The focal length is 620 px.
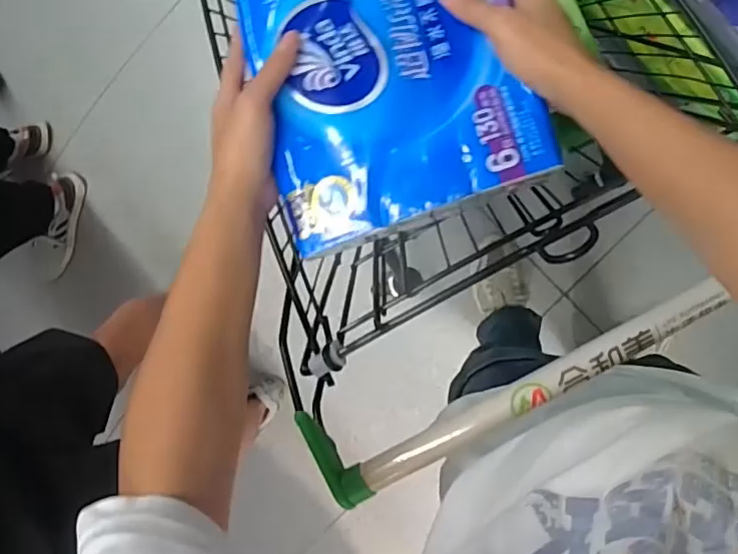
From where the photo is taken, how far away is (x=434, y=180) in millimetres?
418

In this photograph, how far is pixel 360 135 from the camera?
0.430 metres

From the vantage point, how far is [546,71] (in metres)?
0.363

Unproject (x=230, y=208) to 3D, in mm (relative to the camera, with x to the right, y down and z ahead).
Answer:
(-93, -44, 396)

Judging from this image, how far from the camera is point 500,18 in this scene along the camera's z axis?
0.378 m

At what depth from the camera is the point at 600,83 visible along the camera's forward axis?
1.116 feet

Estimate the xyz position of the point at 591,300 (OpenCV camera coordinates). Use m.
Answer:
(0.484, 0.051, 1.283)

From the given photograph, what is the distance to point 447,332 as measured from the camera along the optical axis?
4.360 ft

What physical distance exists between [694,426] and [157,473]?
324 mm

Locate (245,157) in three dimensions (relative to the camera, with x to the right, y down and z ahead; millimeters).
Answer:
(-87, -79, 406)

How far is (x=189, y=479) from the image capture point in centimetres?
34.6

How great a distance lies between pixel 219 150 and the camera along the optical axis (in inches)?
16.43

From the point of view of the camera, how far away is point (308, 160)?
17.18 inches

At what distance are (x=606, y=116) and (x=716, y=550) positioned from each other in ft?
0.829

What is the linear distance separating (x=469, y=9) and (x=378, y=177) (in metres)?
0.132
